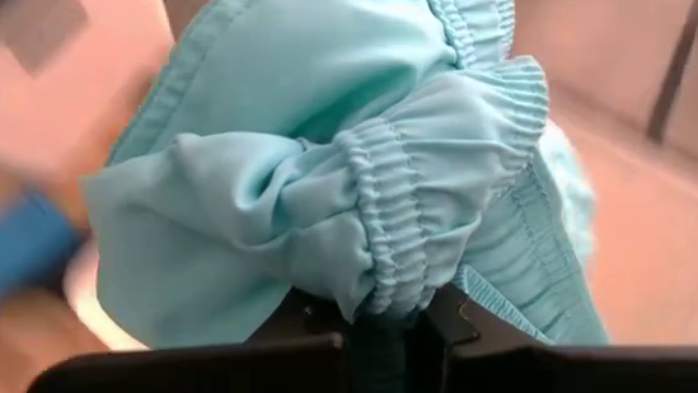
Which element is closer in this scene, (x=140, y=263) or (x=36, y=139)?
(x=140, y=263)

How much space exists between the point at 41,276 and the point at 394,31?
50.2 centimetres

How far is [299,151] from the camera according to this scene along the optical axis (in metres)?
0.09

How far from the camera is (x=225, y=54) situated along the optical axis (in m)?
0.10

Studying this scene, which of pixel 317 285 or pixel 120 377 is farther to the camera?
pixel 317 285

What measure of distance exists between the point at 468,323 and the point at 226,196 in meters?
0.05

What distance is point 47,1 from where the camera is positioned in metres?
0.35

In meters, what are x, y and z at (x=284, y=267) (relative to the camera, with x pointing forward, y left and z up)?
(0.084, 0.013, -0.015)

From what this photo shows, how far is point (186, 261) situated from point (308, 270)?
0.04m

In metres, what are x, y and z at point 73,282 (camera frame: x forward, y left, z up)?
(0.439, 0.301, -0.094)

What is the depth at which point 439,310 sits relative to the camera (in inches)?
2.81

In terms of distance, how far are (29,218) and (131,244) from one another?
0.46 m

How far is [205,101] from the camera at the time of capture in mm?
102

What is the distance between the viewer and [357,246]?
0.07 m

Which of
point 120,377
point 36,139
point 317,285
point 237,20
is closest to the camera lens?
point 120,377

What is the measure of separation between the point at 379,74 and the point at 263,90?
27 millimetres

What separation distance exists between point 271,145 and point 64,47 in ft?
1.41

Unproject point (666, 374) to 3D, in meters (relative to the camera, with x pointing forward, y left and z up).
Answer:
(0.038, -0.029, -0.016)

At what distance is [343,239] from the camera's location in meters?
0.07

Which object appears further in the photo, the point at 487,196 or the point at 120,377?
the point at 487,196

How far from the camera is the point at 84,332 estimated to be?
0.45m

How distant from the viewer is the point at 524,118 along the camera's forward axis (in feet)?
0.28

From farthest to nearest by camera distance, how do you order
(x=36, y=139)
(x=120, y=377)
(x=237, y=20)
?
(x=36, y=139) → (x=237, y=20) → (x=120, y=377)
